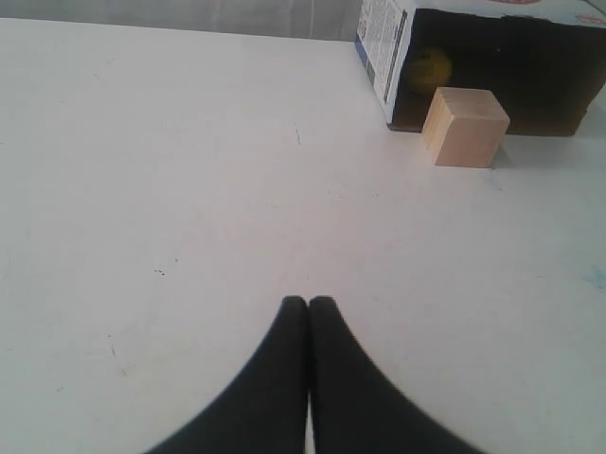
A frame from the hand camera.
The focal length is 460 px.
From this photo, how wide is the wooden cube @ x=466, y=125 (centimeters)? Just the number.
8.6

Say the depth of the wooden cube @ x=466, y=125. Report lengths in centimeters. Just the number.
47.0

